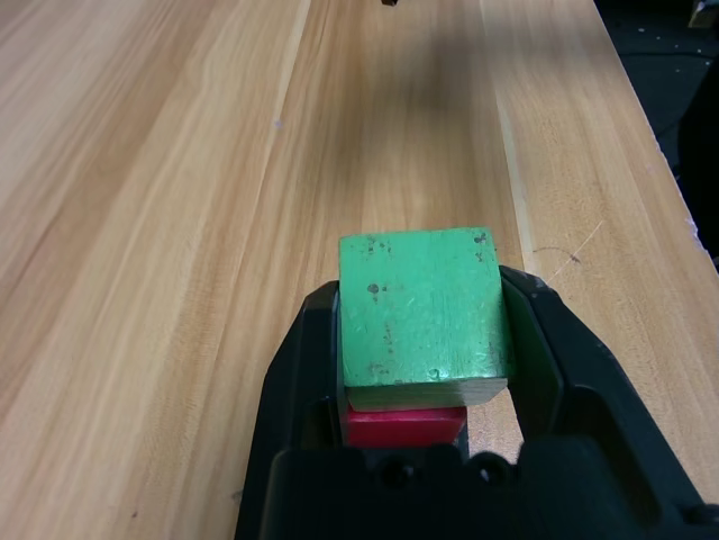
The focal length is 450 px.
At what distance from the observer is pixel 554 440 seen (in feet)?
0.207

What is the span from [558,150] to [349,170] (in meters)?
0.123

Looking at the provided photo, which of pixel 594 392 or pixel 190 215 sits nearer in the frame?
pixel 594 392

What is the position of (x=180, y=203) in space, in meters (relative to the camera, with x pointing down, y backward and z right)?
(-0.037, -0.234, -0.095)

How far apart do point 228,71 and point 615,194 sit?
0.815 feet

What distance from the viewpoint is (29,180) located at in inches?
9.45

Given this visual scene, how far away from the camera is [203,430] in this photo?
6.85 inches

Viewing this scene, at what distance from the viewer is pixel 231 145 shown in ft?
0.841

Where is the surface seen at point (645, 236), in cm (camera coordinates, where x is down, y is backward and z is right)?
(-1.8, -22.4, 14.5)

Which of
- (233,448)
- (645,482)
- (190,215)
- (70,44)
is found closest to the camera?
(645,482)

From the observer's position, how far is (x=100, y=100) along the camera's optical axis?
0.900ft

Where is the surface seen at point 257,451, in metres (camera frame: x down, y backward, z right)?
(0.030, -0.074, -0.017)

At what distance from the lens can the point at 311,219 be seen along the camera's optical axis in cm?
23.0

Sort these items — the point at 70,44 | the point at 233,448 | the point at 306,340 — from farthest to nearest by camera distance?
the point at 70,44 > the point at 233,448 > the point at 306,340

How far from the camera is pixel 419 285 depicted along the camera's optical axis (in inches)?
4.47

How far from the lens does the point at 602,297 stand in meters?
0.205

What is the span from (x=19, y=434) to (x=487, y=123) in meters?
0.278

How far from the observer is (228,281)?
0.210m

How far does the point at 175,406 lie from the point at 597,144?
263 mm

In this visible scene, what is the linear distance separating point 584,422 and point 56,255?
236mm

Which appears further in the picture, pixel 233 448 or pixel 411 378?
pixel 233 448

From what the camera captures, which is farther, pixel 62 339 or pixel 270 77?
pixel 270 77

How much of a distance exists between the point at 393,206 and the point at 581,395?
16.8 cm
